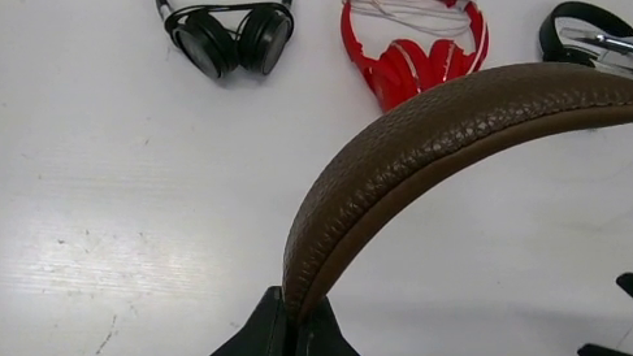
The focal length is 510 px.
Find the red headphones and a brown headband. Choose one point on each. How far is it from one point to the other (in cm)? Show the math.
Red headphones: pixel (404, 70), depth: about 53.2 cm
Brown headband: pixel (473, 116), depth: about 10.2 cm
Difference in the image plane: about 16.6 cm
Depth difference = 53.2 - 10.2 = 43.0 cm
Straight-line distance = sqrt(difference in the image plane^2 + depth difference^2) = sqrt(16.6^2 + 43.0^2) = 46.1 cm
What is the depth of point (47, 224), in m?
0.498
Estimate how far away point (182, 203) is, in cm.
53.1
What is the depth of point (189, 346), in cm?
51.3
